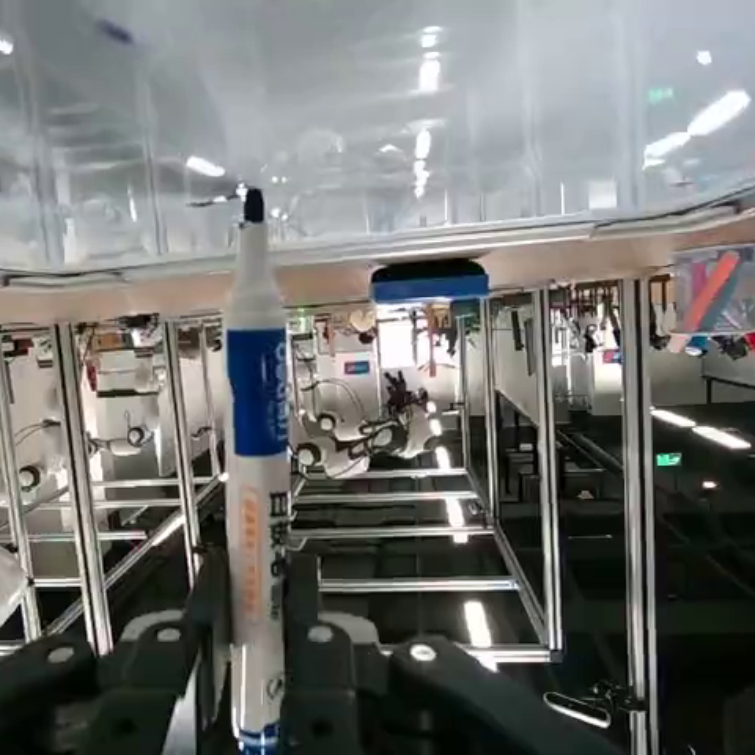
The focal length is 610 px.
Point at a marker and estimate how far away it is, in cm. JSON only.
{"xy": [255, 315], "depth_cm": 12.3}
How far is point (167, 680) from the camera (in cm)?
9.4
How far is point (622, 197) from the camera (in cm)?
20.8
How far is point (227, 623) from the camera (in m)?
0.135
